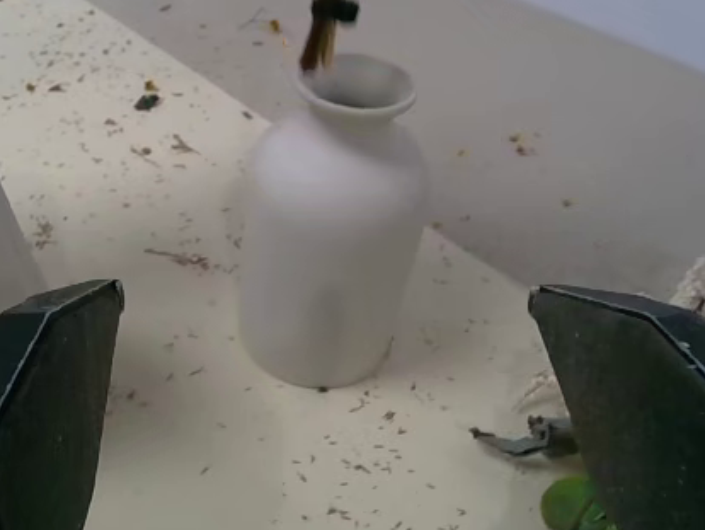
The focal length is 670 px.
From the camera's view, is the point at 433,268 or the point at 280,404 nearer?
the point at 280,404

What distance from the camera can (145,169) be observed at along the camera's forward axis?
415mm

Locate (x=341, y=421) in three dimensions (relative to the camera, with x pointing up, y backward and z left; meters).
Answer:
(-0.070, -0.306, 0.005)

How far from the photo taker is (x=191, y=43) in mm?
558

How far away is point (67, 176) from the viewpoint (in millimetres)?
396

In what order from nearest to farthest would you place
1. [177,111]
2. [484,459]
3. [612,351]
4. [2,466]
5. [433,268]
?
[2,466] < [612,351] < [484,459] < [433,268] < [177,111]

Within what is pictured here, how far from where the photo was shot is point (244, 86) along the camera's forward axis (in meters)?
0.518

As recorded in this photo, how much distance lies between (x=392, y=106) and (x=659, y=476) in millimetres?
178

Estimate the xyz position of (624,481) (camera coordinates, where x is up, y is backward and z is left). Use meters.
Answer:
(-0.026, -0.086, -0.032)

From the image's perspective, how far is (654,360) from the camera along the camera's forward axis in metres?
0.079

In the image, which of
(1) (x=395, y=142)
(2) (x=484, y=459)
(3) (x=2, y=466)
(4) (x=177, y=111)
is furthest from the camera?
(4) (x=177, y=111)

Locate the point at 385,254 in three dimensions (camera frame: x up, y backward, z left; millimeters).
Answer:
(4, -265, -12)

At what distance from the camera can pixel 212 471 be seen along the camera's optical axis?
275 millimetres

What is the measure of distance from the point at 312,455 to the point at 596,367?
0.708ft

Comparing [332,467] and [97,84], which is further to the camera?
[97,84]

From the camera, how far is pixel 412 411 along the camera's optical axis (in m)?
0.317

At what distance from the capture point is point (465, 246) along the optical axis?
16.17 inches

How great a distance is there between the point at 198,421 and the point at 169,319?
0.060m

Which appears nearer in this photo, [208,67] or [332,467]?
[332,467]

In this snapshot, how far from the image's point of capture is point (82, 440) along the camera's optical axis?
0.263ft

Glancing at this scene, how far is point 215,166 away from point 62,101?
0.132 m

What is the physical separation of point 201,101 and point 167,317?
220 mm

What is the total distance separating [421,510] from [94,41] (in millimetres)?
452
